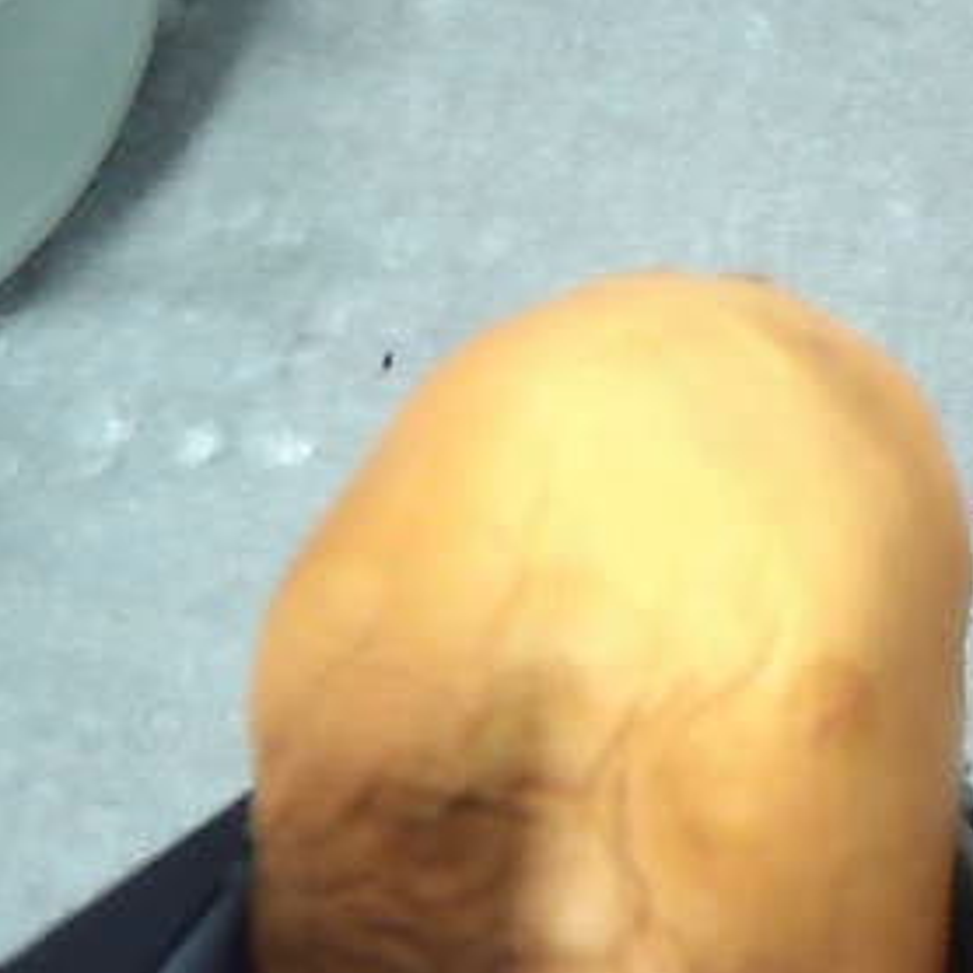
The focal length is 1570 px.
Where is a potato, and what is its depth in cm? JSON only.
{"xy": [610, 684], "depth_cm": 9.3}
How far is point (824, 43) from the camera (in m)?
0.414
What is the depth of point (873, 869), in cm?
9.8
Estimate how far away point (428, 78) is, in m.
0.428
